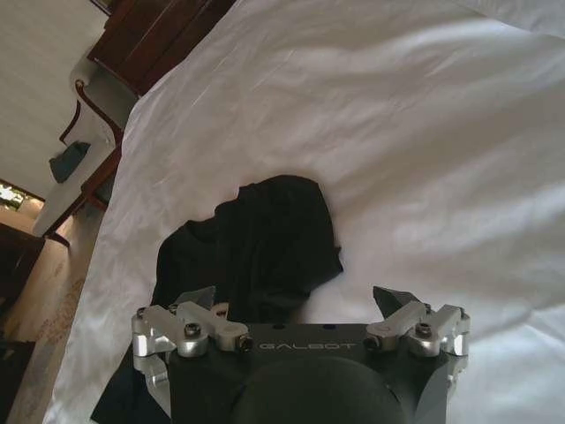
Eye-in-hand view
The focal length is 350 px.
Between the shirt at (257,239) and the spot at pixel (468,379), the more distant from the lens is the shirt at (257,239).
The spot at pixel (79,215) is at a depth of 3985 millimetres.
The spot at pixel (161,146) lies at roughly 1048 millimetres from the camera.
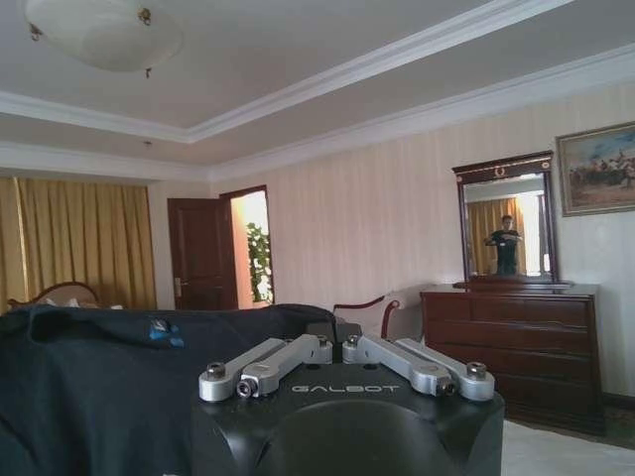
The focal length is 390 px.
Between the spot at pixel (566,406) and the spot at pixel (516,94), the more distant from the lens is the spot at pixel (516,94).
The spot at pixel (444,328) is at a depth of 2962 millimetres.
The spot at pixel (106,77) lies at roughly 2636 millimetres from the camera.
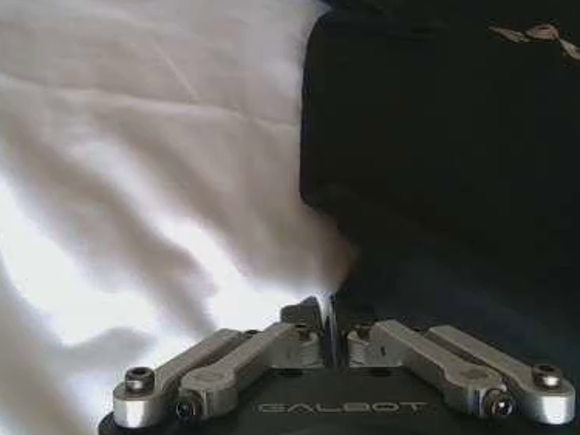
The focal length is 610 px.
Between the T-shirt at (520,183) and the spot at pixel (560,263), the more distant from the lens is the T-shirt at (520,183).
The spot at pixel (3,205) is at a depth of 233 millimetres.
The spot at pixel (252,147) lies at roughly 290 millimetres from the camera.
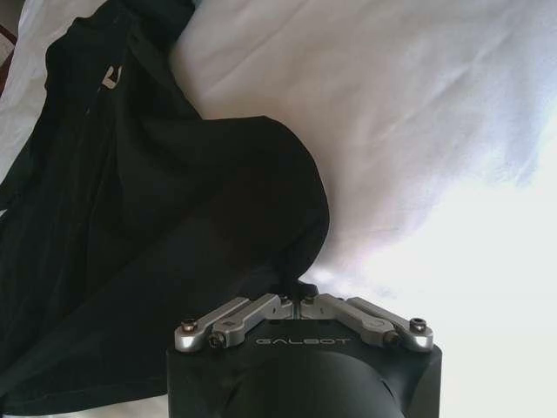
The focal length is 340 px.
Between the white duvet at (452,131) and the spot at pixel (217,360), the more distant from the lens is the white duvet at (452,131).
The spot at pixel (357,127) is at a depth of 214 millimetres.
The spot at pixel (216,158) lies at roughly 263 millimetres from the camera.
